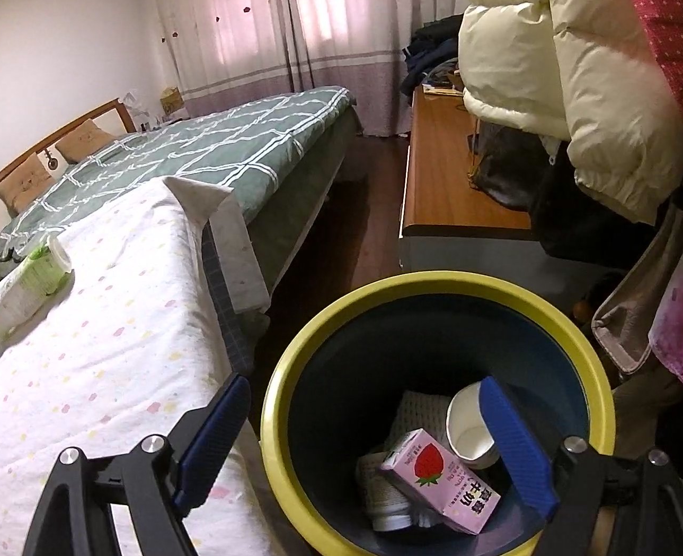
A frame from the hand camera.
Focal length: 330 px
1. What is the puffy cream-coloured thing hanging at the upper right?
A padded jacket
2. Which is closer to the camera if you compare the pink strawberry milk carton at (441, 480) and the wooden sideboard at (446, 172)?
the pink strawberry milk carton
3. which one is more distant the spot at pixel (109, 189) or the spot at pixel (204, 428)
the spot at pixel (109, 189)
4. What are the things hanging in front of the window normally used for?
They are used to block light and give privacy.
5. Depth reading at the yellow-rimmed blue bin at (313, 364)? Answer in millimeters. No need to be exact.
237 millimetres
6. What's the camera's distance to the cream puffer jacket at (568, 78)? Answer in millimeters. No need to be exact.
154 millimetres
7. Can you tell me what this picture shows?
A gripper is held over a yellow-rimmed bin with a few discarded items inside, in a bedroom with a bed, a wooden-topped cabinet and hanging clothes.
